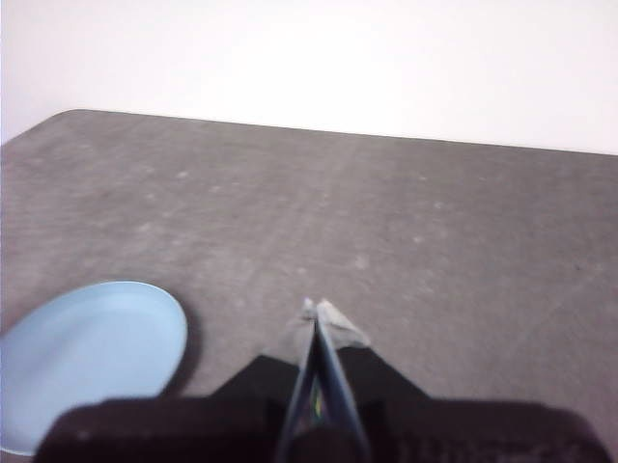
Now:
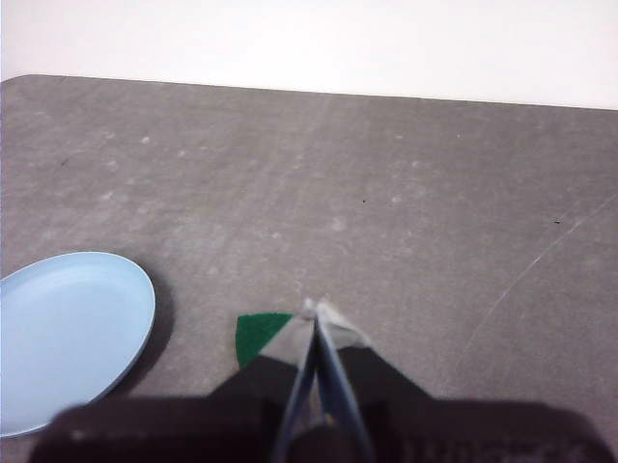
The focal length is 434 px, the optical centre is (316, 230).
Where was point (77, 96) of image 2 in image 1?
[121, 132]
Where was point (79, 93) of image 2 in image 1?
[123, 128]
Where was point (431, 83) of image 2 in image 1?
[454, 127]
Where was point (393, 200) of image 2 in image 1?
[415, 240]
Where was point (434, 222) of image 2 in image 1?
[454, 263]
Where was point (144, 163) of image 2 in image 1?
[180, 197]
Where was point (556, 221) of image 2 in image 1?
[577, 266]
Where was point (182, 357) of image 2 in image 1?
[208, 386]
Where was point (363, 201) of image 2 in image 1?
[386, 240]
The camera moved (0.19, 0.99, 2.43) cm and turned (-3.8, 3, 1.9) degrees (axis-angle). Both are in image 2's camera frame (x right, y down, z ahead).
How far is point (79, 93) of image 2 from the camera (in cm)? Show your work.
Match in image 1: (123, 128)
Lens distortion: small
With the camera's turn undone = (123, 128) rotated by (3.8, -3, -1.9) degrees = (87, 101)
Disparity in x = 87 - 79 = 8 px, too small to triangulate
Depth ≈ 83.2 cm
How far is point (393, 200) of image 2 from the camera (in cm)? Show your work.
Match in image 1: (415, 240)
Lens distortion: small
With the camera's turn undone = (415, 240) rotated by (3.8, -3, -1.9) degrees = (391, 208)
Disparity in y = 208 - 200 = 8 px, too small to triangulate
Depth ≈ 55.1 cm
